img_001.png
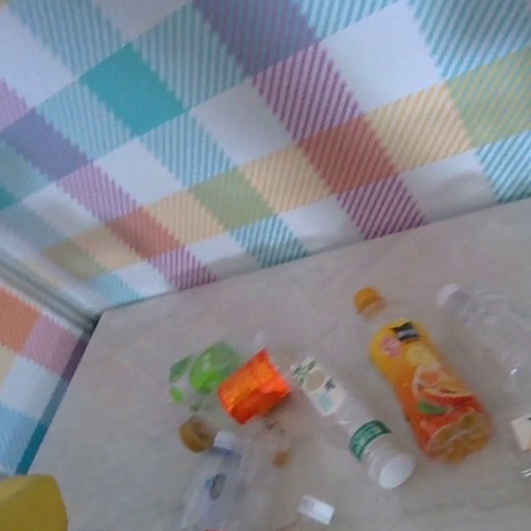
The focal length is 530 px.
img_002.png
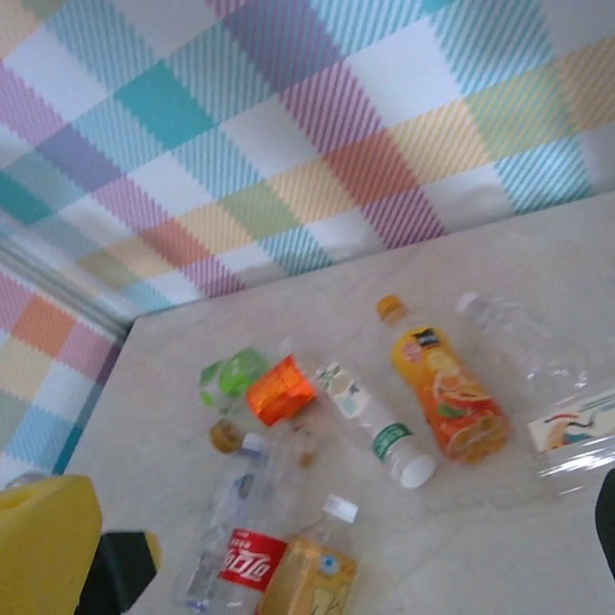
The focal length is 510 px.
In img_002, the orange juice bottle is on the right.
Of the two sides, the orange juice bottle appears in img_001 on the right.
